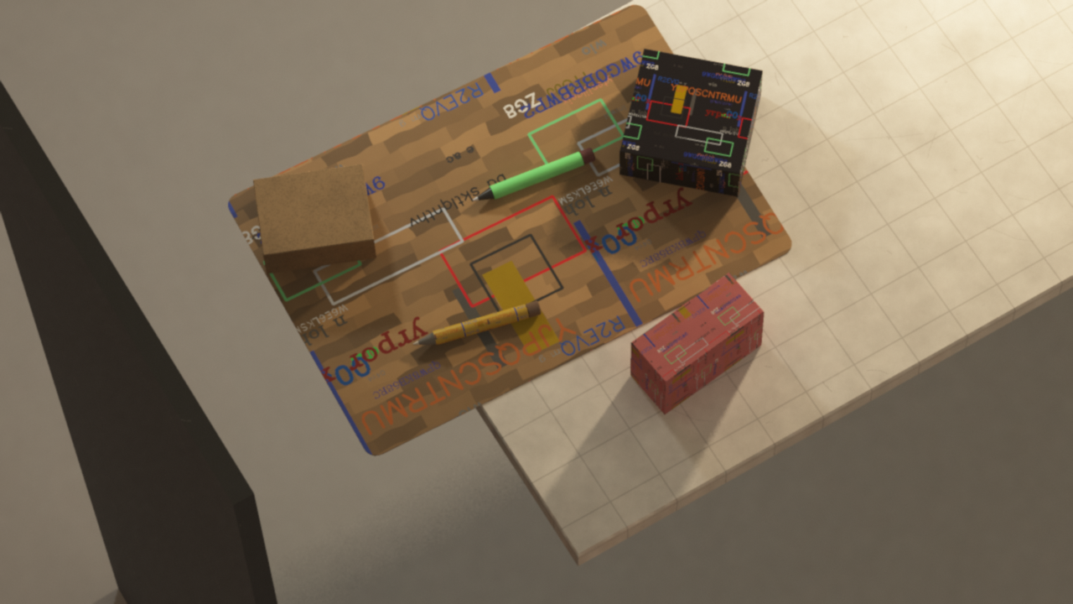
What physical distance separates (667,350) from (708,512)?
874 millimetres

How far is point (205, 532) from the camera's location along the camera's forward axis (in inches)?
138.14

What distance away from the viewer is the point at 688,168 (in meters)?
3.947

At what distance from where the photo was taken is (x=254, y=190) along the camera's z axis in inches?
155.35

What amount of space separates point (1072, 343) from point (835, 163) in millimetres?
857

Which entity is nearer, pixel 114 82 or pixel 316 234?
pixel 316 234

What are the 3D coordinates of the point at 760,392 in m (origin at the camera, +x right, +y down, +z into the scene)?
(0.224, 0.090, 3.888)

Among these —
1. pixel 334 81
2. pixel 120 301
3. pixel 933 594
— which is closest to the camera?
pixel 120 301

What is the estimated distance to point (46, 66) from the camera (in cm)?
494.7

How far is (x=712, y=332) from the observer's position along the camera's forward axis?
383.0 cm

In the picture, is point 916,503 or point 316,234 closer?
point 316,234

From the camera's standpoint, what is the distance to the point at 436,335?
12.807 feet

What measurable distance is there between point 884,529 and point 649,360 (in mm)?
917

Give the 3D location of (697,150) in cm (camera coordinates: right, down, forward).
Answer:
(16.3, -15.3, 394.5)

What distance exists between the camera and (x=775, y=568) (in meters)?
4.636

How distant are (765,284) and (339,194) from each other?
1.444 feet

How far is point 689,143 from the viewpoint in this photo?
3.949 metres
